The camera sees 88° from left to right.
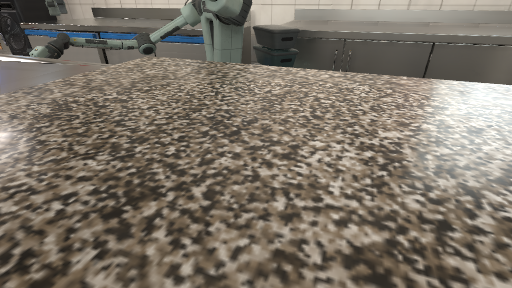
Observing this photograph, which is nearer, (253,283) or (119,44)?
(253,283)

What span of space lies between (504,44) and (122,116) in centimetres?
164.9

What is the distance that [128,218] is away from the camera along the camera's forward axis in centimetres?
19.3

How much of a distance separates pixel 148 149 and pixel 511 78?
1.74m

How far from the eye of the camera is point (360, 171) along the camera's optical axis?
24.5 centimetres

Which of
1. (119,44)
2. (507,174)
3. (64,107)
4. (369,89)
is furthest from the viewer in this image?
(119,44)

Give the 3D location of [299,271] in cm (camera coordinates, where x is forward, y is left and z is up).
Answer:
(15.5, -2.6, -7.5)

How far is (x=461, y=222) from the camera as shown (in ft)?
0.62

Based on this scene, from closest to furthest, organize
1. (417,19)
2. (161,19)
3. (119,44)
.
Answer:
(119,44), (417,19), (161,19)

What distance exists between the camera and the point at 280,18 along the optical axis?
2.27 m

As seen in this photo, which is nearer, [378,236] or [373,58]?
[378,236]

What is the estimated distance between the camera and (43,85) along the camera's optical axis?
19.35 inches

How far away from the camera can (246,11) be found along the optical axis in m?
0.89

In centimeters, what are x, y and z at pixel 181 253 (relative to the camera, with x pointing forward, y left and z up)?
(16.6, 4.7, -6.9)

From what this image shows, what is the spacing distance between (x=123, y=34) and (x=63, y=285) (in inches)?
84.69

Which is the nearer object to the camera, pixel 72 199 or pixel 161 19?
pixel 72 199

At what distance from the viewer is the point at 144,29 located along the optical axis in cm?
184.6

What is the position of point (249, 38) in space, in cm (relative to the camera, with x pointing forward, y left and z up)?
(236.2, 5.8, 94.5)

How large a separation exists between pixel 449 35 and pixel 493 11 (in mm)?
873

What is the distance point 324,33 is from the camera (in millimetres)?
1444

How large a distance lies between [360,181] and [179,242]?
0.16m

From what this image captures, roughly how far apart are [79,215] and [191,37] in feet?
5.79

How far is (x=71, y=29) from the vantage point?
2.05 m
